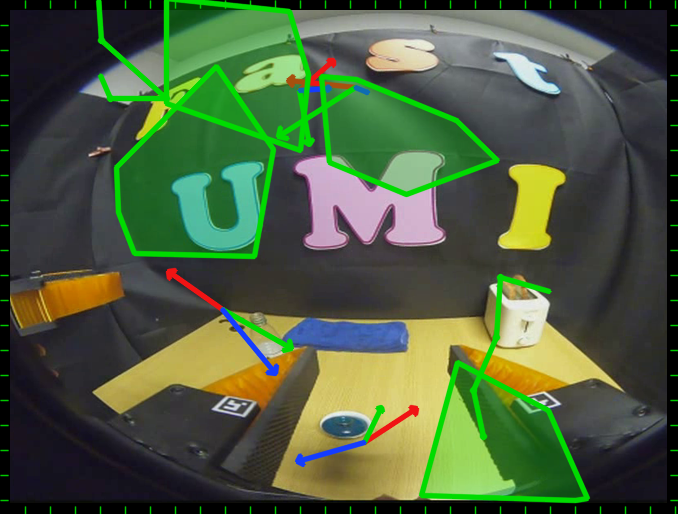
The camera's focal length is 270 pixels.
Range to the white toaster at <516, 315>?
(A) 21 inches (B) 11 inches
(A)
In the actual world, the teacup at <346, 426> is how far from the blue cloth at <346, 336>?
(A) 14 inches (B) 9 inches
(A)
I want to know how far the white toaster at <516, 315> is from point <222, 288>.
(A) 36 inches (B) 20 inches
(A)
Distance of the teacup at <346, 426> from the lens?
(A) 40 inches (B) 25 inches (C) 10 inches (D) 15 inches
(D)
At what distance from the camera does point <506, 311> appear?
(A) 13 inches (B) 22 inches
(B)
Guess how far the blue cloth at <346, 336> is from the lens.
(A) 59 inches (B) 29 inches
(B)
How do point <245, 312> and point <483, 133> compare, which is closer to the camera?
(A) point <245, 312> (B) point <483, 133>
(B)
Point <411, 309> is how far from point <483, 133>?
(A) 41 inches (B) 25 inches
(B)
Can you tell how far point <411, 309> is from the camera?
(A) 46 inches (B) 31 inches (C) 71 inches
(B)
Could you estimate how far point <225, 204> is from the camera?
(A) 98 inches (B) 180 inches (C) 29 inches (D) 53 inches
(C)
